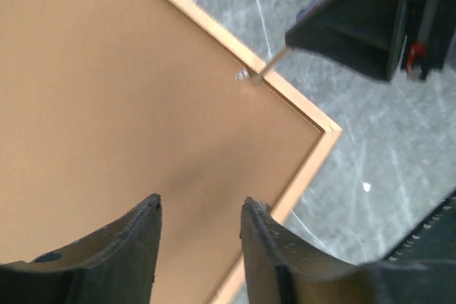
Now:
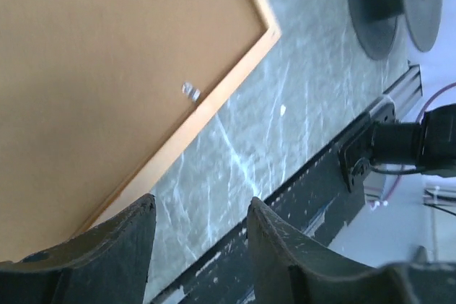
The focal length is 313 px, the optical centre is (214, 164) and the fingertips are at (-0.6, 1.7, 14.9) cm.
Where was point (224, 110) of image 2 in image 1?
[300, 207]
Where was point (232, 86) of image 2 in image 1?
[302, 186]
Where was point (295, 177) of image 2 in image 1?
[398, 246]
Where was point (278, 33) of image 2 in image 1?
[337, 128]
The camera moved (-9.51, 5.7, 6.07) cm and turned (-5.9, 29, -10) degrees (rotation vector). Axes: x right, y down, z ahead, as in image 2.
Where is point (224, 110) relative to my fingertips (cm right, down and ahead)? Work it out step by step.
In image 1: (300, 207)
Lens distortion: small
Without the rotation = (300, 207) rotated by (5.9, -29, 10) degrees = (133, 174)
Parallax in x = 133 - 224 = -91 px
Pixels from centre = 133 - 214 = -81 px
Depth = (focal length * move right - pixels from centre * move ahead) / parallax = (313 * (-9.51) - (-81) * 6.07) / (-91) = (-2976.63 - (-491.67)) / (-91) = -2484.96 / (-91) = 27.3 cm
Right of the camera = (x - centre x) * depth / focal length = (224 - 214) * 27.3 / 313 = 0.9 cm
Down from the camera = (y - centre y) * depth / focal length = (110 - 164) * 27.3 / 313 = -4.7 cm
From the fingertips = (right, down, depth) - fingertips = (0.9, -4.7, 27.3) - (-0.6, 1.7, 14.9) = (1.5, -6.4, 12.4) cm
Between the fingers? no
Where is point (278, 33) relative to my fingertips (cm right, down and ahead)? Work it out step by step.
In image 1: (337, 128)
Lens distortion: small
Without the rotation = (337, 128) rotated by (5.9, -29, 10) degrees = (181, 105)
Parallax in x = 181 - 278 = -97 px
Pixels from centre = 181 - 214 = -33 px
Depth = (focal length * move right - pixels from centre * move ahead) / parallax = (313 * (-9.51) - (-33) * 6.07) / (-97) = (-2976.63 - (-200.31)) / (-97) = -2776.32 / (-97) = 28.6 cm
Right of the camera = (x - centre x) * depth / focal length = (278 - 214) * 28.6 / 313 = 5.8 cm
Down from the camera = (y - centre y) * depth / focal length = (33 - 164) * 28.6 / 313 = -12.0 cm
From the fingertips = (right, down, depth) - fingertips = (5.8, -12.0, 28.6) - (-0.6, 1.7, 14.9) = (6.4, -13.7, 13.7) cm
Between the fingers? no
